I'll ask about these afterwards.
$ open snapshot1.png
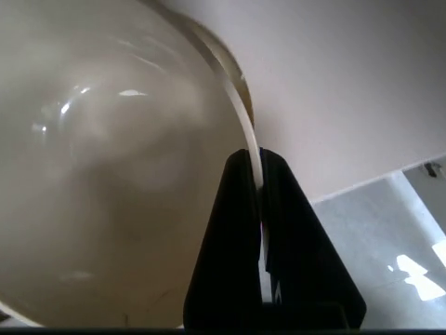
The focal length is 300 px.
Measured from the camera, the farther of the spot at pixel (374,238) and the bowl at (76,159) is the spot at pixel (374,238).
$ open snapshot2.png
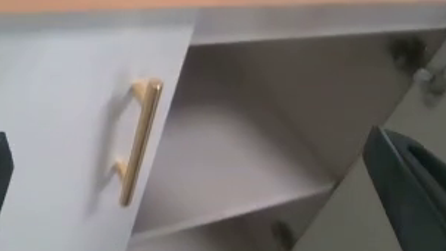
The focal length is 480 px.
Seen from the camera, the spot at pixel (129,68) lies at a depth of 346 mm.
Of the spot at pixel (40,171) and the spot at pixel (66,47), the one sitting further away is the spot at pixel (40,171).
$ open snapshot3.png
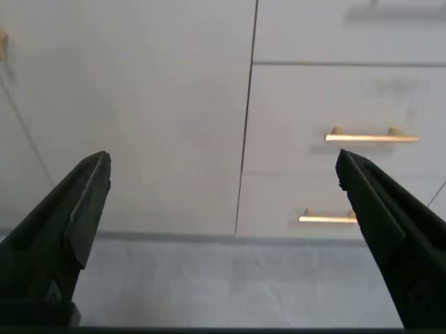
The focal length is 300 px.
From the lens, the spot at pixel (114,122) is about 583 mm away.
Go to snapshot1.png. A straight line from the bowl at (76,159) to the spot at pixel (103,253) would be 56 mm long.
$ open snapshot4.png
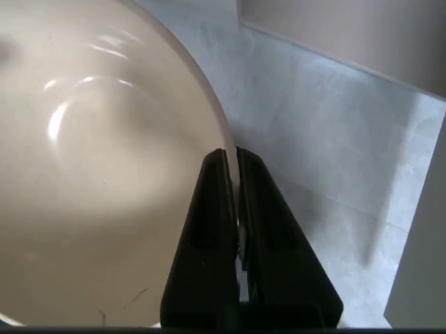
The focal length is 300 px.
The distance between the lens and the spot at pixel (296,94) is 661 mm.
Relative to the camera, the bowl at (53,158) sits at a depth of 166 mm.
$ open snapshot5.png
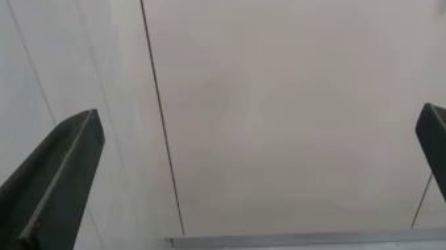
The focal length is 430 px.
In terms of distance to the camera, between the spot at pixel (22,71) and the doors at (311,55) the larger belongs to the doors at (311,55).
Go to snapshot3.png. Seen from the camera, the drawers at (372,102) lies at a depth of 574 mm.
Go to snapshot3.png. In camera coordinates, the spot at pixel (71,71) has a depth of 498 mm.
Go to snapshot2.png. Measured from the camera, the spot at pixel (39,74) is 306 mm away.
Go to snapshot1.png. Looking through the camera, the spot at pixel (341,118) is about 184 mm away.
